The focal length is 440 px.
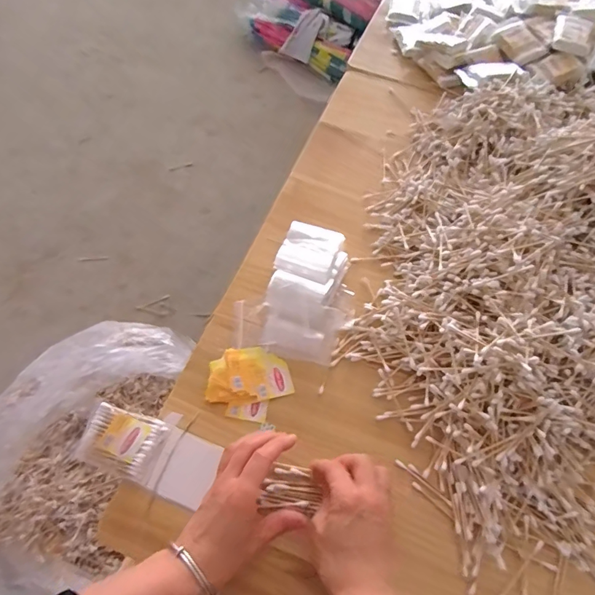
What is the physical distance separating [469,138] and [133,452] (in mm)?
569

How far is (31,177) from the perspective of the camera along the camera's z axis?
111.0cm

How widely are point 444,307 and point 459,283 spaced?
0.03 m

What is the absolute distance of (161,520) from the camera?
41.5cm

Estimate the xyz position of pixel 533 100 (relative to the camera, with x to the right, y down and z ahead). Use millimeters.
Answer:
(325, -272, 612)

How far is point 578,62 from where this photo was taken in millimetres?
673

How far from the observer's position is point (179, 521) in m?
0.41

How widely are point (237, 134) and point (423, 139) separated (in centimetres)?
89.8

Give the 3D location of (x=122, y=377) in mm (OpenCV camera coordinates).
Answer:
(-320, 145, 807)

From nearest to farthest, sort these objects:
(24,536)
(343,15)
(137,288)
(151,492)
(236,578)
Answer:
(236,578) < (151,492) < (24,536) < (137,288) < (343,15)

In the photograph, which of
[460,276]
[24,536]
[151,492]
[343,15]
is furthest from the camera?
[343,15]

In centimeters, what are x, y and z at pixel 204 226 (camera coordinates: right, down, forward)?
(-23.8, -18.2, 113.5)

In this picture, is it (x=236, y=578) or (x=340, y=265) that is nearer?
(x=236, y=578)

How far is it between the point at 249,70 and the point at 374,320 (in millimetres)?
1339

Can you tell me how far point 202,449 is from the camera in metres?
0.45

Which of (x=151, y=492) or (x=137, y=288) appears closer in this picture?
(x=151, y=492)

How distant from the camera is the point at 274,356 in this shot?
1.588 ft

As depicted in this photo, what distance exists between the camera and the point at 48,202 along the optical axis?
115.0 cm

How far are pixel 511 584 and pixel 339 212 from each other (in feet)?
1.44

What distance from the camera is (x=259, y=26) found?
4.842 ft

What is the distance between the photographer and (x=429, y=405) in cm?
45.4

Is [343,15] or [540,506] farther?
[343,15]

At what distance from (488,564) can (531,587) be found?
0.04 metres
